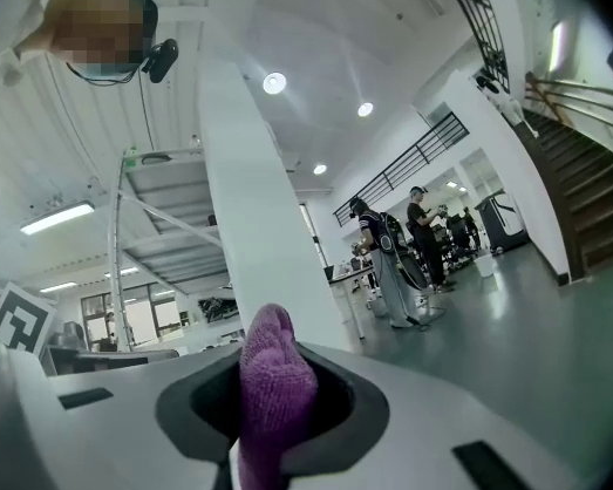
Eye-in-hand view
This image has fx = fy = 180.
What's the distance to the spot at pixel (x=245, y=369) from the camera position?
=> The spot at pixel (x=245, y=369) sits about 6.4 centimeters away.
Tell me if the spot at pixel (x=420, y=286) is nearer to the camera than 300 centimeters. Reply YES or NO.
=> YES.
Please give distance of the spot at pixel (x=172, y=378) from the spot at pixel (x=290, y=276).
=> approx 42.8 centimeters
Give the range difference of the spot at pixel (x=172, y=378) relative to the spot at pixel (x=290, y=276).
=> -42.6 centimeters, approximately.
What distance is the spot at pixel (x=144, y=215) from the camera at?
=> I'd say 89.1 centimeters.
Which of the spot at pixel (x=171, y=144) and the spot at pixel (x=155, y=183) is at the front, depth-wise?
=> The nearer one is the spot at pixel (x=155, y=183).
